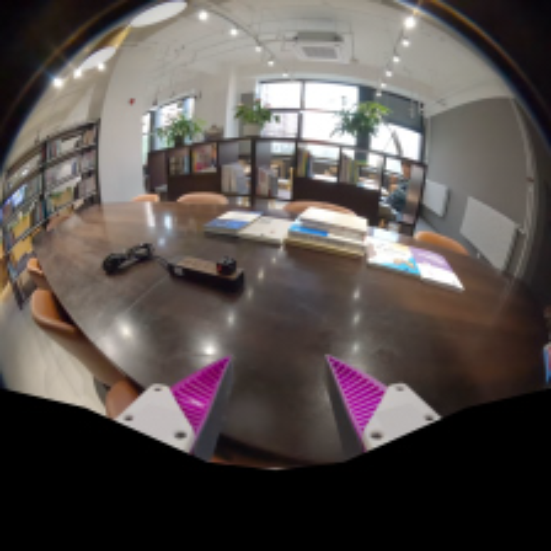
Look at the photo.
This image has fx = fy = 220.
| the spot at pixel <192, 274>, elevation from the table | 1.7 centimeters. |
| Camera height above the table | 30.8 centimeters. |
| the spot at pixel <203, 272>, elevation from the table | 3.1 centimeters. |
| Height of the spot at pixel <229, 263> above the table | 6.0 centimeters. |
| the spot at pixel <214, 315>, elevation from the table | 0.0 centimeters. |
